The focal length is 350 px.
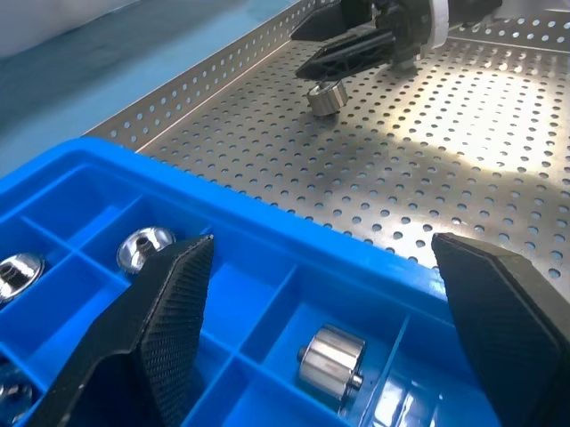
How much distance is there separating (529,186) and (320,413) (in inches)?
8.97

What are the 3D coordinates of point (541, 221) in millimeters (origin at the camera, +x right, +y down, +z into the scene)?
(172, 1, 231)

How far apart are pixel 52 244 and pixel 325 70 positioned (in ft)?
0.77

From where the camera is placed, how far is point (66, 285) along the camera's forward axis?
0.630ft

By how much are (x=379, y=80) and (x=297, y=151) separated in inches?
6.03

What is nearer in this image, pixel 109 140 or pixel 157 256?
pixel 157 256

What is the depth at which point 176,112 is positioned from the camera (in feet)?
1.17

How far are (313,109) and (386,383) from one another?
252mm

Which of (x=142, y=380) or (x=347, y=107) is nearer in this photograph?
(x=142, y=380)

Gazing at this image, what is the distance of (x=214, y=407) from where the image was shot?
144 millimetres

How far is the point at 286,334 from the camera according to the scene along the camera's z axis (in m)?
0.18

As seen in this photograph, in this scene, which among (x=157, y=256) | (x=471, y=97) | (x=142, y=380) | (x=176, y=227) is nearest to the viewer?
(x=142, y=380)

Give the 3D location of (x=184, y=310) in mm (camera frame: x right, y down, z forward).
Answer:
(-22, 21, 78)

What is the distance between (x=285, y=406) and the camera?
153mm

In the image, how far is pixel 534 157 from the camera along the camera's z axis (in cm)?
27.5

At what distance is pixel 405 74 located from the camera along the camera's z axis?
38.6 centimetres

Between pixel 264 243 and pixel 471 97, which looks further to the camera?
pixel 471 97

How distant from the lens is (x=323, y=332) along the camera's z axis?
0.15m

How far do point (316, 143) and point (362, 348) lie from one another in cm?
20.7

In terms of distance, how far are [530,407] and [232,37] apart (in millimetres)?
533

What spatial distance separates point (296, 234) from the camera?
163mm

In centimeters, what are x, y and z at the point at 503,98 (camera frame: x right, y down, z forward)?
(21.6, -11.9, 33.8)

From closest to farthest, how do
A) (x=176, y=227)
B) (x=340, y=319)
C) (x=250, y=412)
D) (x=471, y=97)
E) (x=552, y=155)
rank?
(x=250, y=412), (x=340, y=319), (x=176, y=227), (x=552, y=155), (x=471, y=97)
